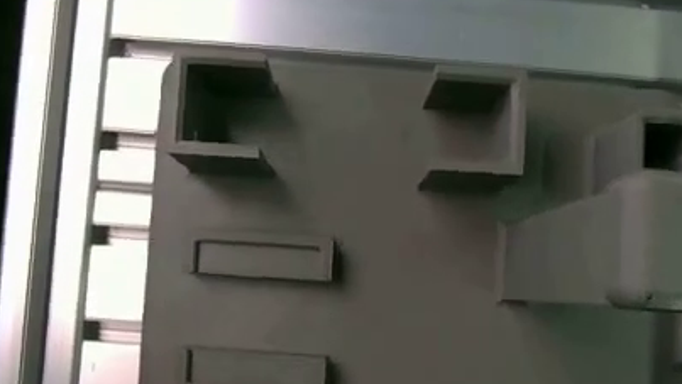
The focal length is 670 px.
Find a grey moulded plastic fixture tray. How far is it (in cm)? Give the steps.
Position in the image: (341, 339)
Edge pixels: (147, 310), (665, 341)
Apparent size = sqrt((665 - 147)**2 + (341 - 310)**2) = 519 px
True size ~ 21.2 cm
Depth = focal length * true size / apparent size = 670 * 21.2 / 519 = 27.4 cm
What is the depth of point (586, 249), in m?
0.164
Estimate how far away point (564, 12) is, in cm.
28.4
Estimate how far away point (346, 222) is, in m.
0.272
